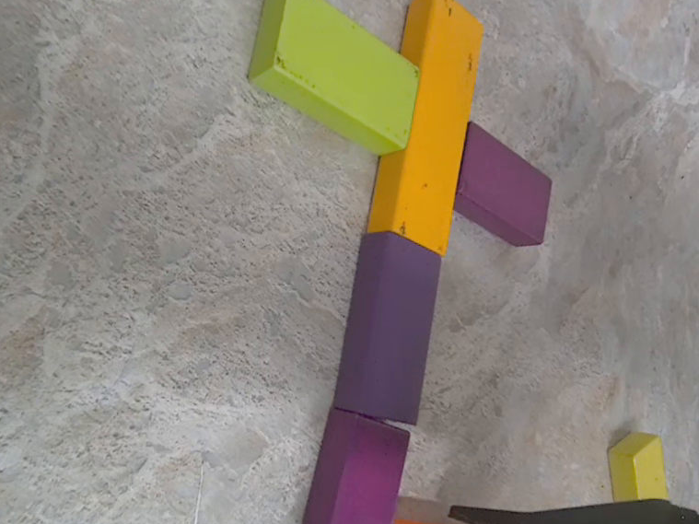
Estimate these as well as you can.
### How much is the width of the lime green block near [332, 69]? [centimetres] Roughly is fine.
about 3 centimetres

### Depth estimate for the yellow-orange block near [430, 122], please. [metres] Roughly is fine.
about 0.23 metres

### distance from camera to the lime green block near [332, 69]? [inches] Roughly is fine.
about 8 inches

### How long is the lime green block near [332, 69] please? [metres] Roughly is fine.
about 0.06 metres

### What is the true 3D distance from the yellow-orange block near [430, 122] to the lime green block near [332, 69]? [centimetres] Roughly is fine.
about 5 centimetres

